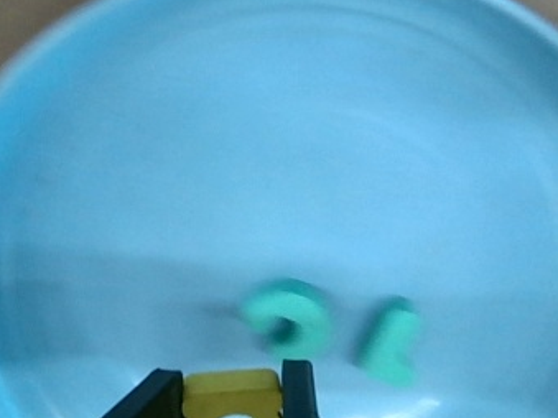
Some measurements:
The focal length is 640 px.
the point at (376,275) z-depth (mm) ... 189
range to the point at (43,106) (mm) ... 159
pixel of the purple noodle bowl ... not in frame
the blue plate near (279,117) camera depth (mm) ... 168
